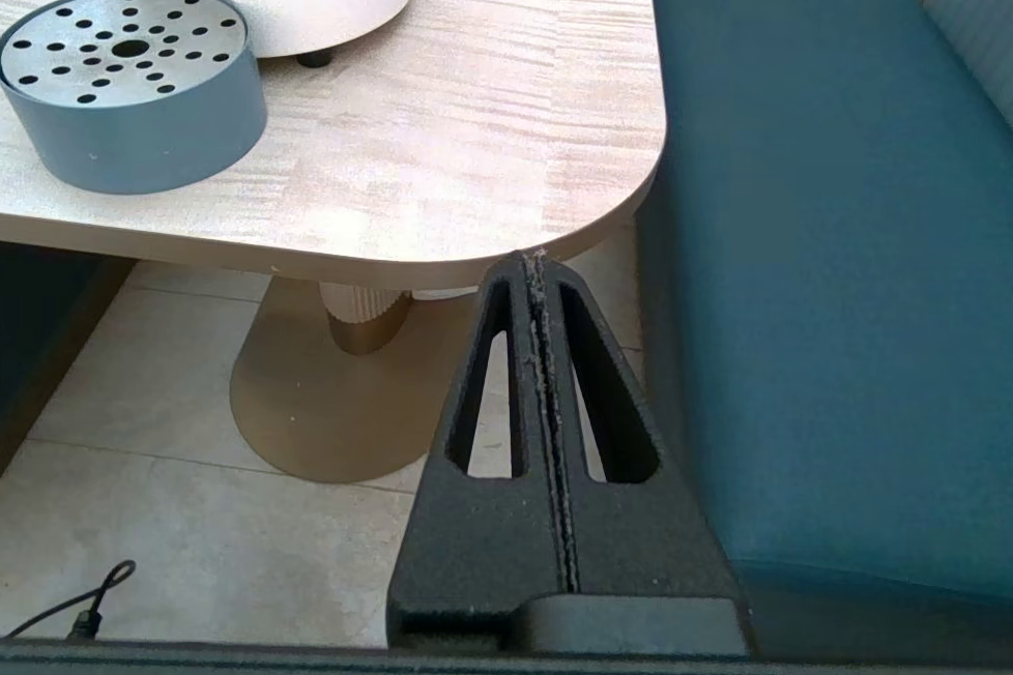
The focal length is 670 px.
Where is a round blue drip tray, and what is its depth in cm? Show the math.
Pixel: (132, 87)
Opposite edges: (18, 115), (255, 63)
Apparent size = √((255 - 18)² + (115 - 63)²) = 243 px
True size ≈ 11.1 cm
Depth = focal length · true size / apparent size = 670 · 11.1 / 243 = 30.6 cm
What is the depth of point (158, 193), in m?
0.33
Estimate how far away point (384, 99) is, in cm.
39.5
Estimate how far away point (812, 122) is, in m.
0.90
